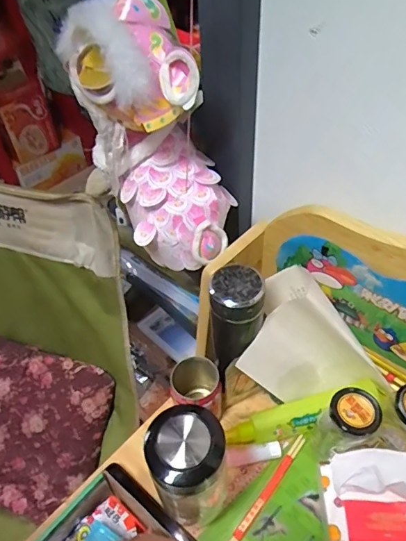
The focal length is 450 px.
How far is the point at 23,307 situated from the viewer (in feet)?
3.231

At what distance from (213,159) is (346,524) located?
45.7cm

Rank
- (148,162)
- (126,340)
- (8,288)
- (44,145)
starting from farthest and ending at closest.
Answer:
(44,145)
(8,288)
(126,340)
(148,162)

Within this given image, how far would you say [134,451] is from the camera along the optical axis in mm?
593

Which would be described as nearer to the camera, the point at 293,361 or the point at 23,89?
the point at 293,361

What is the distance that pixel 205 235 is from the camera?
0.529m

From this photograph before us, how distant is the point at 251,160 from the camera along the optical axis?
58.3 centimetres

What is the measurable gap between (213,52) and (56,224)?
18.84 inches

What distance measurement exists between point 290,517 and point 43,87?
194.7cm

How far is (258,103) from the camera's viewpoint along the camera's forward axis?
522 mm

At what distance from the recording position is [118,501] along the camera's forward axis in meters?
0.505

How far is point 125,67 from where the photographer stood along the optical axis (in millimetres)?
421

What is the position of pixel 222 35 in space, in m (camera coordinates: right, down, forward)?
(0.020, -0.244, 0.456)

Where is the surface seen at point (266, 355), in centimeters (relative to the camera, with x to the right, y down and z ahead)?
(8.0, 10.6, 56.5)

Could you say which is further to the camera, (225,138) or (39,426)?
(39,426)

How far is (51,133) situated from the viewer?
2099 mm

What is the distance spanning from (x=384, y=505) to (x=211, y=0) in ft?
1.832

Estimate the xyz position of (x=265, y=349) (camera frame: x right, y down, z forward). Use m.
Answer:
(0.078, 0.099, 0.560)

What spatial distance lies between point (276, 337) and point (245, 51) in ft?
1.085

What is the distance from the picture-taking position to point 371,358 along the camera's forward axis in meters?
0.568

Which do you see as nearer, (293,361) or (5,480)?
(293,361)

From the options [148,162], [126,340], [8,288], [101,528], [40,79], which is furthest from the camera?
[40,79]

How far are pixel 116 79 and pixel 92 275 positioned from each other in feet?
1.449
